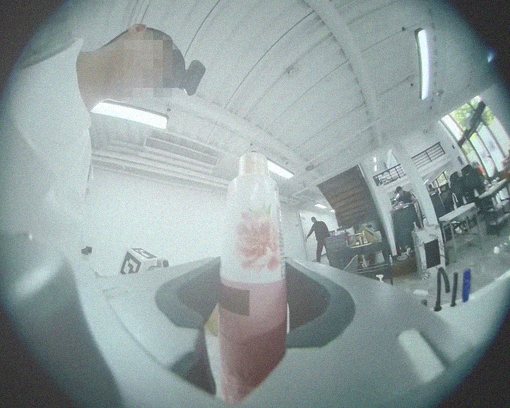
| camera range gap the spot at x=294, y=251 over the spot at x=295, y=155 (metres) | 1.6 |
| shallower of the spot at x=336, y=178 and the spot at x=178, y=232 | spot at x=178, y=232 |
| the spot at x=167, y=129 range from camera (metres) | 1.5 |
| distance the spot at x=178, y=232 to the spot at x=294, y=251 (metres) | 3.6 |
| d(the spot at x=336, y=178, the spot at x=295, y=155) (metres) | 1.9 |
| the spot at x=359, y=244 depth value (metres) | 2.0 |
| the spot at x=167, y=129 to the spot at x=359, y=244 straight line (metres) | 4.2 |
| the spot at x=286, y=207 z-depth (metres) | 4.4 |
